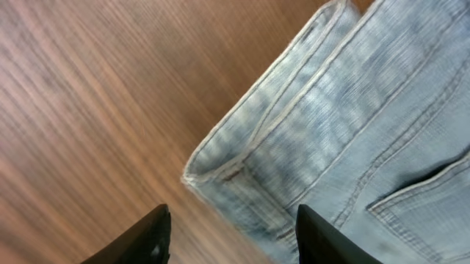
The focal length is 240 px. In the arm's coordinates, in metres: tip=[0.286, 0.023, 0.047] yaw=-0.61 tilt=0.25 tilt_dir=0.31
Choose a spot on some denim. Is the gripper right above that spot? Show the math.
Denim: pixel (340, 139)
Going straight down, the gripper lands at: (220, 165)
Offset right in the picture ≈ 0.075 m
Offset up in the picture ≈ 0.016 m
Picture right, in the arm's axes = (cos(yaw), sin(yaw)) = (cos(-0.61), sin(-0.61)) = (0.820, -0.573)
Picture up, in the arm's axes = (-sin(yaw), cos(yaw)) = (0.573, 0.820)
Move = offset right * picture right + offset up * picture up = 0.075 * (0.820, -0.573) + 0.016 * (0.573, 0.820) = (0.071, -0.030) m
Goal = tip + move = (0.286, 0.023) + (0.071, -0.030) = (0.357, -0.007) m
Distance to move = sqrt(0.071^2 + (-0.030)^2) = 0.077 m
Lined up (within 0.02 m)? 0.077 >= 0.02, so no
